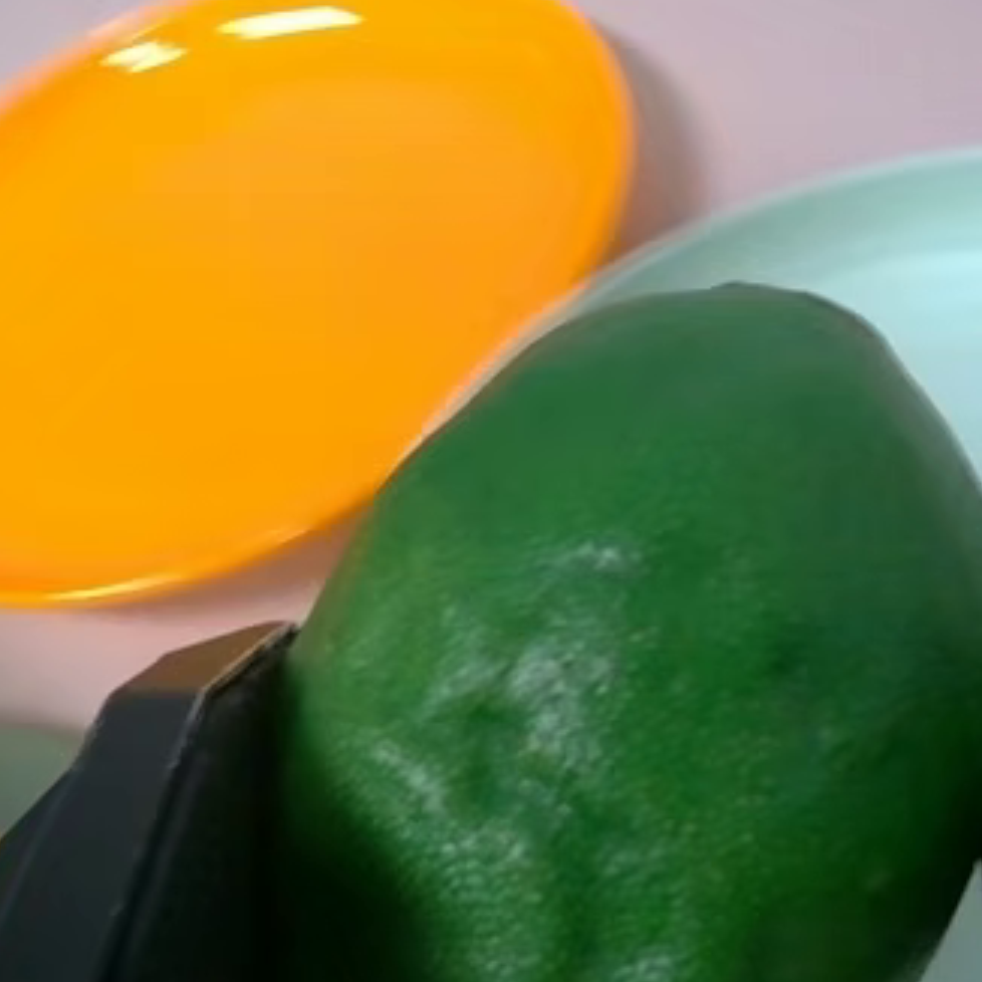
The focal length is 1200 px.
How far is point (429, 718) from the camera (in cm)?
7.6
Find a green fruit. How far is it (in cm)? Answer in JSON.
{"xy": [655, 691], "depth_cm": 7.3}
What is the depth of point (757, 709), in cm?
7.3
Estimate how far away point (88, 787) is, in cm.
7.0
